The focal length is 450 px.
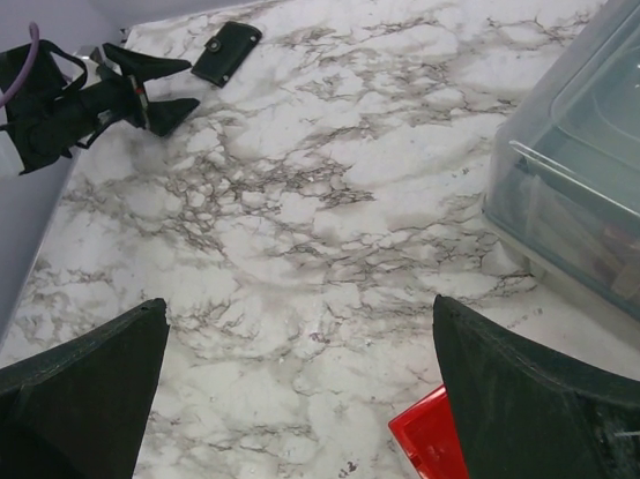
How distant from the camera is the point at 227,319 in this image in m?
0.547

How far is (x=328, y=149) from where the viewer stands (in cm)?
57.7

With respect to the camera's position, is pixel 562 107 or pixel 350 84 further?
pixel 350 84

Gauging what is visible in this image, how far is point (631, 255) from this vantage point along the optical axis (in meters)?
0.258

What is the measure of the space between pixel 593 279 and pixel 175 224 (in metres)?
0.511

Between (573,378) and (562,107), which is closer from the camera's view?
(573,378)

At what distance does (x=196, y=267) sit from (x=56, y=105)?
0.856 feet

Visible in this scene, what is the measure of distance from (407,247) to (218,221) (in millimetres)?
258

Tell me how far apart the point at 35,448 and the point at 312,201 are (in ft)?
1.607

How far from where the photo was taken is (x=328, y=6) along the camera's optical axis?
668 millimetres

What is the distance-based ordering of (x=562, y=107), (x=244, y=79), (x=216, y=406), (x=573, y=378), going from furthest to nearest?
1. (x=244, y=79)
2. (x=216, y=406)
3. (x=562, y=107)
4. (x=573, y=378)

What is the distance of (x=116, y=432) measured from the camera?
109mm

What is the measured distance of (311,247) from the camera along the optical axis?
0.537m

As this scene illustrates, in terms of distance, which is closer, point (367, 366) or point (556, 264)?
point (556, 264)

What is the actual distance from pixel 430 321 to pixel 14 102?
20.66 inches

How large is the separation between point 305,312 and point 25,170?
0.361 metres

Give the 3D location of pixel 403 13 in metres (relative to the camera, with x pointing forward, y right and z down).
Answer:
(0.608, 0.111, -0.302)

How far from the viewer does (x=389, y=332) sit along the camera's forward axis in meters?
0.466

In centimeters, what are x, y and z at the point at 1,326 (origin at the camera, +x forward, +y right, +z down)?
(73.3, -52.8, 14.4)

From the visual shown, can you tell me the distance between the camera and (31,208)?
2.509ft

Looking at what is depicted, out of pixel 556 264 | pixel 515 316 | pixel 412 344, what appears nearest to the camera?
pixel 556 264

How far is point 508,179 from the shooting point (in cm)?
28.9

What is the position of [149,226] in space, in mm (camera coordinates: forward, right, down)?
(652, -247, -18)
